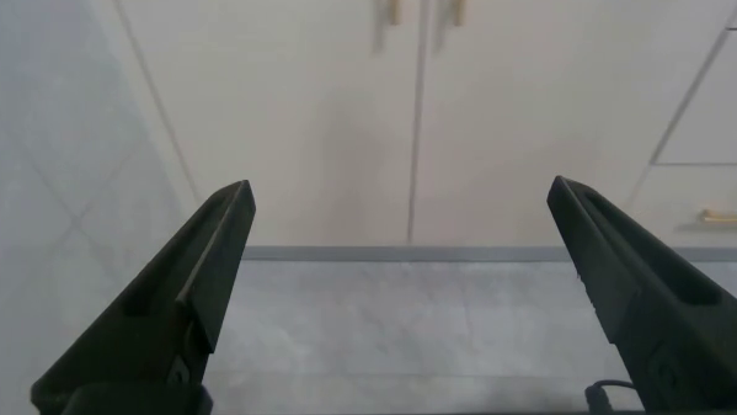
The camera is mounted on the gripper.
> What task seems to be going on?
Unclear; the gripper is empty, facing a cabinet
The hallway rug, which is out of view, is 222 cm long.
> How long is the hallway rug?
The hallway rug is 222 cm long.
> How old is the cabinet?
The photo can't show how old the cabinet is.
> Between the point at (665,89) and the point at (30,184), which is at greater depth? Tell me briefly.
Looks like the point at (665,89).
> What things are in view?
There are two dark gripper fingers, pale cabinet doors and a drawer with handles, a grey tiled surface, and a bit of dark cable.
